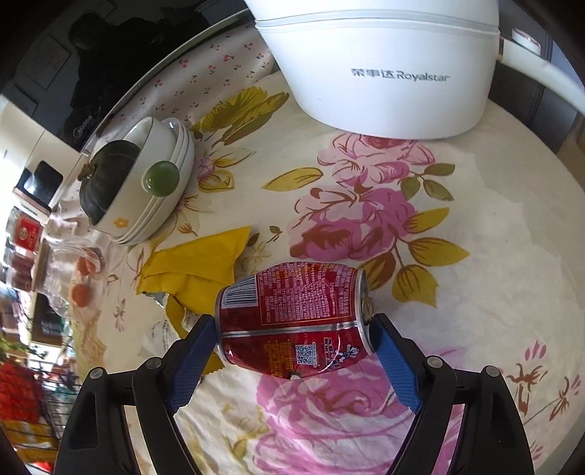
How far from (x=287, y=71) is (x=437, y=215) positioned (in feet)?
0.56

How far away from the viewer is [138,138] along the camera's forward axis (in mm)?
198

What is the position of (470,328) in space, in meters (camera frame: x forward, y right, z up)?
(0.104, 0.111, -0.045)

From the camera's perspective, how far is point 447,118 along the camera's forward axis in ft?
0.39

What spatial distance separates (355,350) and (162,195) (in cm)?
17.6

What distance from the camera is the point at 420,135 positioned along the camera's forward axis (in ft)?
0.46

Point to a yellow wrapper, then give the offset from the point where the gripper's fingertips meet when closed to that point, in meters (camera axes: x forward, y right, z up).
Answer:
(197, 270), offset (0.024, -0.071, 0.026)

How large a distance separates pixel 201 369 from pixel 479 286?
0.551 feet

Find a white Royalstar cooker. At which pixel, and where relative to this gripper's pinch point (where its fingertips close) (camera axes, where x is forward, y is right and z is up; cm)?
(380, 73), offset (-3.2, 5.3, 15.0)

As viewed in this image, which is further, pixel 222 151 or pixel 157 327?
pixel 222 151

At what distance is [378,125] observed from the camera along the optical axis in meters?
0.14

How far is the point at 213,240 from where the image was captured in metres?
0.17

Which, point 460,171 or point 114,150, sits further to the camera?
point 114,150

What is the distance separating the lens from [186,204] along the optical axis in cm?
22.1

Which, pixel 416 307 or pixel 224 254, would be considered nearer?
pixel 416 307

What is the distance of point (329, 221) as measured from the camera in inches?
6.31

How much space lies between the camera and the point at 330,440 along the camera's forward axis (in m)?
0.11

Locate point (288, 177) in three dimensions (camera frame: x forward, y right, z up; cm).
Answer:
(18.5, -0.5, 6.8)

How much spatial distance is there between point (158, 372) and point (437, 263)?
0.525 feet
